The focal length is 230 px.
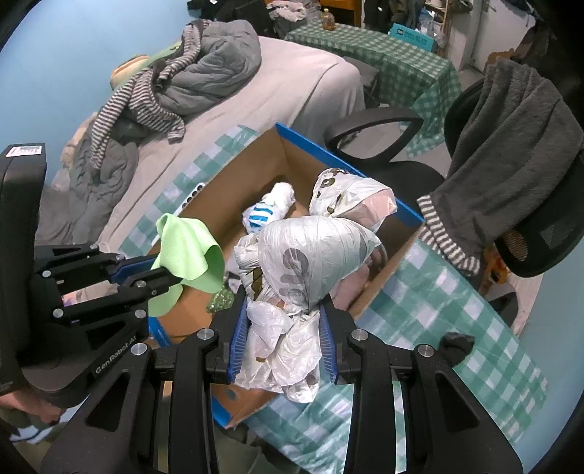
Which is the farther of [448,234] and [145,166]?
[145,166]

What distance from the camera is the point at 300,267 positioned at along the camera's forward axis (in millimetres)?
89

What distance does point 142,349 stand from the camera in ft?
0.21

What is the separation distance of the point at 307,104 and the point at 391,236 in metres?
0.78

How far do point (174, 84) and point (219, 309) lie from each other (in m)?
0.98

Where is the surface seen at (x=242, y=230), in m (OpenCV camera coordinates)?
(-0.065, -0.008, 0.362)

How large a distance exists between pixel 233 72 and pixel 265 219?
0.85 metres

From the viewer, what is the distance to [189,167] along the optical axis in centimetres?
43.0

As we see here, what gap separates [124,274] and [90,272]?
1.08 inches

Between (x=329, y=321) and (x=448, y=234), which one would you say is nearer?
(x=329, y=321)

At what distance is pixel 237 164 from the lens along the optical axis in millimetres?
285

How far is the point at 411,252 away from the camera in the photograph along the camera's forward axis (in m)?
0.29

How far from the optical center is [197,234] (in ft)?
0.51

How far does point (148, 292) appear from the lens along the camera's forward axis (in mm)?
125

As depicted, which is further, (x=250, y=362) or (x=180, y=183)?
(x=180, y=183)

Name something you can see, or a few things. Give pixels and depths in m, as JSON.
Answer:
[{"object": "checked tablecloth", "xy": [456, 292], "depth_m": 0.258}]

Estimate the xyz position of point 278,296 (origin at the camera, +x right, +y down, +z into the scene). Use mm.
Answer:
(-2, 28, 100)

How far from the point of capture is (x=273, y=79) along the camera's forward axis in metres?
0.85
